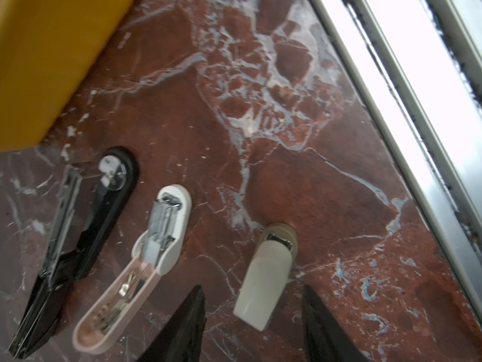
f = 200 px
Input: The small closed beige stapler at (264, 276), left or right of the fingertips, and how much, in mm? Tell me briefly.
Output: My estimate is 8 millimetres right.
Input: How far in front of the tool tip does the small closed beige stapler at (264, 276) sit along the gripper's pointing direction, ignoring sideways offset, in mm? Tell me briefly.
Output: About 17 millimetres along the axis.
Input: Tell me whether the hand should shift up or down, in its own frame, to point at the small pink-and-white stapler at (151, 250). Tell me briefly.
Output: Shift down.
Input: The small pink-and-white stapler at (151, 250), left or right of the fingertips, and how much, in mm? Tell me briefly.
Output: My estimate is 78 millimetres left.
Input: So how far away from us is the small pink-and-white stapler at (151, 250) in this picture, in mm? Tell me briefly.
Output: About 159 millimetres from the camera.
